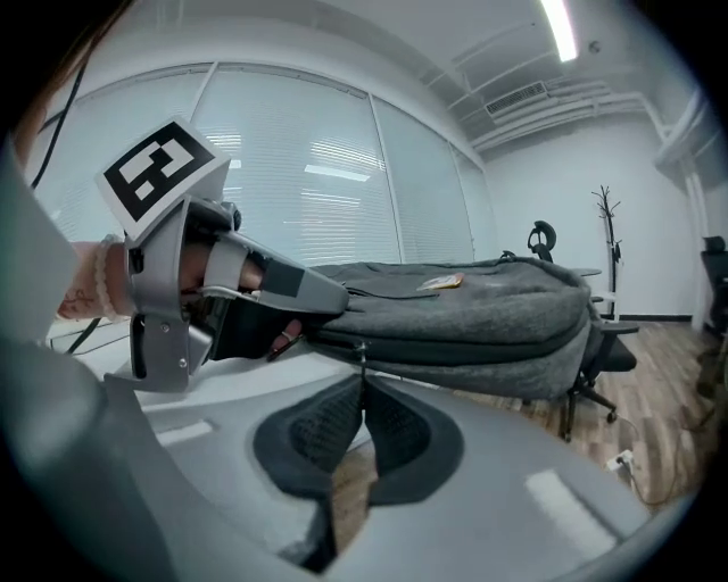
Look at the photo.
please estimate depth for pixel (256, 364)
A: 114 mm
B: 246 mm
A

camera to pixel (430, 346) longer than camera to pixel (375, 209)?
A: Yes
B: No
B

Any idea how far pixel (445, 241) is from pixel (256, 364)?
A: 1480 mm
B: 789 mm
A

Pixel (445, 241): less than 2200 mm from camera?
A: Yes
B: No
A

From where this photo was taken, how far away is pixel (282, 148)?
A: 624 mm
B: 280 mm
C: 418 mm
A

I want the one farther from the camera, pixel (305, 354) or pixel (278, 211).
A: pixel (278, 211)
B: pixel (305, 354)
A

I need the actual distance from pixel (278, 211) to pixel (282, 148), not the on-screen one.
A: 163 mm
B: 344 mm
B

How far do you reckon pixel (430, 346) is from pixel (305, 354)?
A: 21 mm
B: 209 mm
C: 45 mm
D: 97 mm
D

